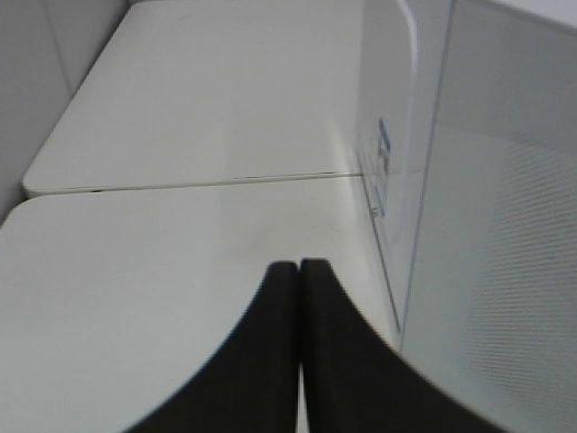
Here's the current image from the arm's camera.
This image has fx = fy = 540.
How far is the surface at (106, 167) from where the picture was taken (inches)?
24

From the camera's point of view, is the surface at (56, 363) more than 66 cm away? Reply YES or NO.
NO

